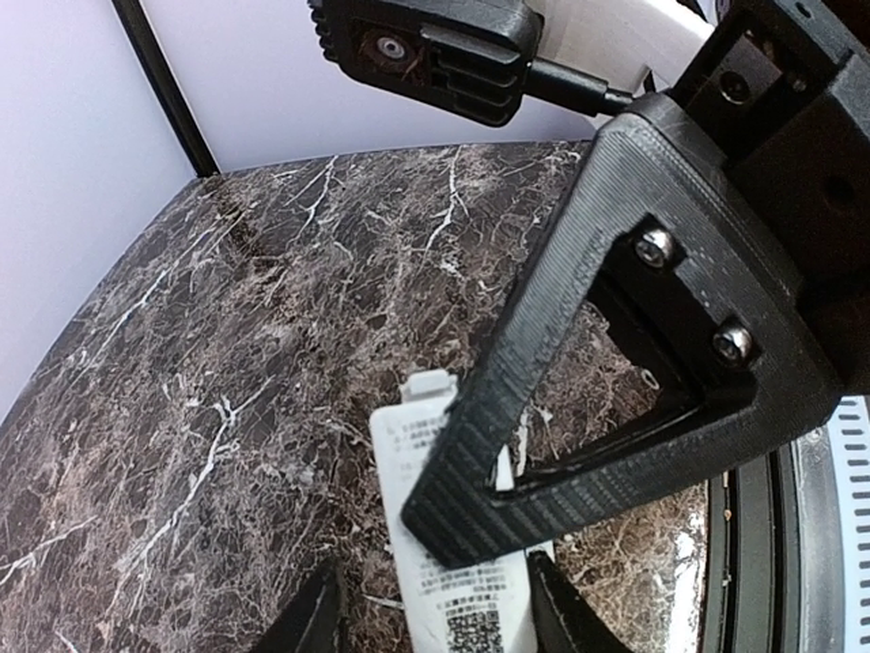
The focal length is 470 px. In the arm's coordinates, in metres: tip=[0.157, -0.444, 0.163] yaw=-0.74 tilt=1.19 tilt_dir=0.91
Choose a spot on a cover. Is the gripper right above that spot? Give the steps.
Cover: pixel (469, 599)
Spot straight below the gripper: (434, 575)
Offset right in the picture ≈ 0.010 m
Offset up in the picture ≈ -0.009 m
Picture right, in the arm's axes = (cos(yaw), sin(yaw)) = (cos(-0.74), sin(-0.74)) = (0.738, -0.674)
Picture up, in the arm's axes = (-sin(yaw), cos(yaw)) = (0.674, 0.738)
Move = offset right * picture right + offset up * picture up = 0.010 * (0.738, -0.674) + (-0.009) * (0.674, 0.738) = (0.001, -0.013) m
New position = tip + move = (0.157, -0.444) + (0.001, -0.013) = (0.158, -0.457) m
Length of the move = sqrt(0.001^2 + (-0.013)^2) = 0.013 m
Lined up (within 0.02 m)? 0.013 < 0.02, so yes
